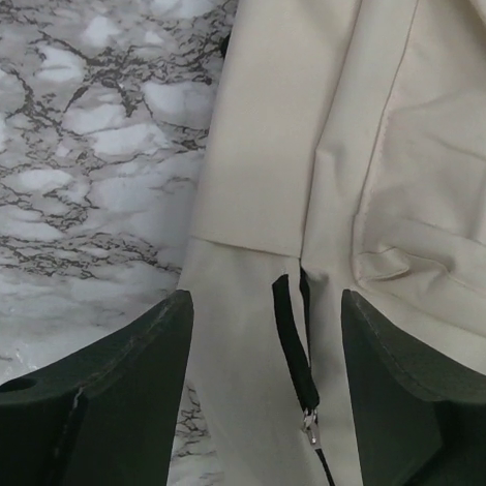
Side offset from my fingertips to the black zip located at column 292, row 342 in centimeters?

1cm right

